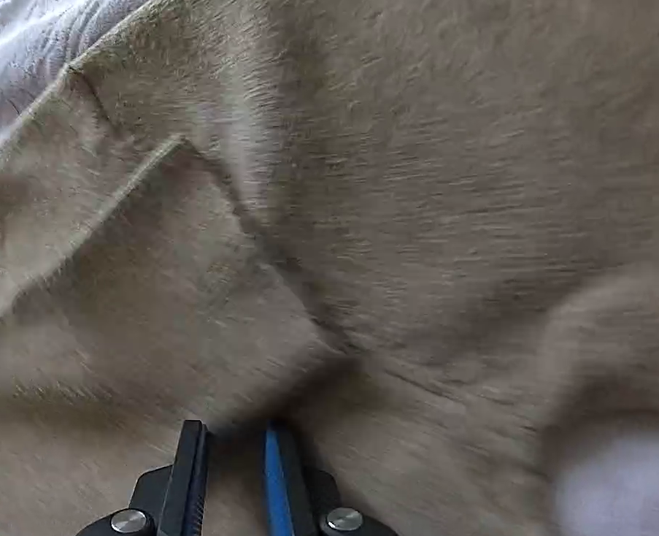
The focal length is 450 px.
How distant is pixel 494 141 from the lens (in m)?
0.092

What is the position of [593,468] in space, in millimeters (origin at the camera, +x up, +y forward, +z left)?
(-39, 77, -59)

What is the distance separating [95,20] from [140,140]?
63mm

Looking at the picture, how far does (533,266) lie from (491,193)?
1.7cm

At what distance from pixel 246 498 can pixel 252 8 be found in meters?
0.138

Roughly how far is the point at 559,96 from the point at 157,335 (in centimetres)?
12.0

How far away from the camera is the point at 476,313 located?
9.2 cm

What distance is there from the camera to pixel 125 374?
121mm

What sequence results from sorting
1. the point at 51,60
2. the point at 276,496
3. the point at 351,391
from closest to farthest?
1. the point at 276,496
2. the point at 351,391
3. the point at 51,60

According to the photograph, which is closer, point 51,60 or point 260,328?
point 260,328

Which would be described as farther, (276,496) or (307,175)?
(307,175)

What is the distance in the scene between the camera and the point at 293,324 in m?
0.107

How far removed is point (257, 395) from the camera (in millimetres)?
108

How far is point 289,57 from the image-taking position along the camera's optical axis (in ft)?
0.360

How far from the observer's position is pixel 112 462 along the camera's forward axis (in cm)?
12.5

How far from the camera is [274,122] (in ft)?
0.365

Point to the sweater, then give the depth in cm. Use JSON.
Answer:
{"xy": [427, 131], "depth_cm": 9.8}

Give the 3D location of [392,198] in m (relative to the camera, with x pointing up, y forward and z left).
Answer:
(0.016, 0.101, -0.015)
